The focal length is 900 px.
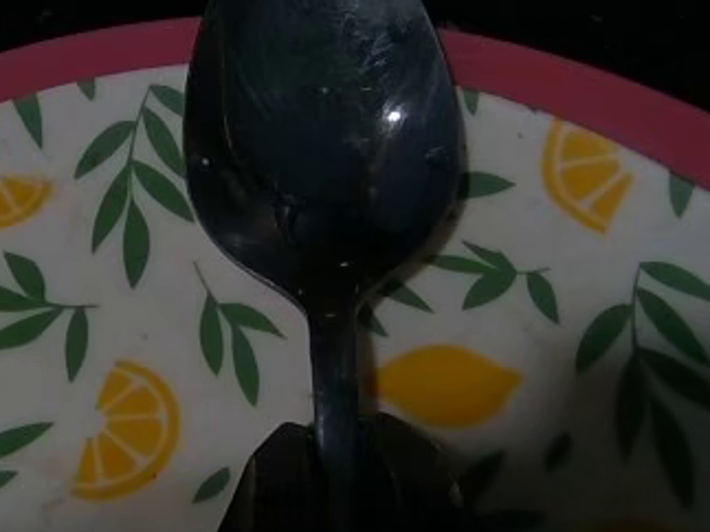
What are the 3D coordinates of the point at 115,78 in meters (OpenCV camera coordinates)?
(-0.040, -0.031, 0.147)

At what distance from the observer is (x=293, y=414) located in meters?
0.121

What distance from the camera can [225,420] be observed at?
0.120m

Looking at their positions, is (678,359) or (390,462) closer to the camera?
(390,462)

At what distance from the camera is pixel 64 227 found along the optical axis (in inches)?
5.28

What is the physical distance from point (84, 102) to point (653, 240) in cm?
9.1

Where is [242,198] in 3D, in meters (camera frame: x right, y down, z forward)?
(-0.015, -0.009, 0.121)

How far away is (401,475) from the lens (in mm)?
90

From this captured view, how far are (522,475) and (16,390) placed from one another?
70mm

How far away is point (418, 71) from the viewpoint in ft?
0.415

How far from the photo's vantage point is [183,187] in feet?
0.456

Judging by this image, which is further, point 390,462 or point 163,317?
point 163,317

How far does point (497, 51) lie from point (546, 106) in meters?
0.016

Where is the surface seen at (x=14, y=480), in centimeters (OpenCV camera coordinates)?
(-4.5, 2.8, 11.3)

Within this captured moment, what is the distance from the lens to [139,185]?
0.455 feet

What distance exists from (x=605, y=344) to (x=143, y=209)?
0.071 metres

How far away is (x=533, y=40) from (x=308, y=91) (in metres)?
0.073

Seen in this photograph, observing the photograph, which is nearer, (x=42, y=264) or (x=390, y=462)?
(x=390, y=462)

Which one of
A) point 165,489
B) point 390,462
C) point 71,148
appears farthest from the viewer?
point 71,148

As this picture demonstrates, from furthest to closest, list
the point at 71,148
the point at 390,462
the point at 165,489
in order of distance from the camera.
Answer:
the point at 71,148 → the point at 165,489 → the point at 390,462

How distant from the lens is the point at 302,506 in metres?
0.090

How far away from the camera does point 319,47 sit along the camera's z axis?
0.126 m
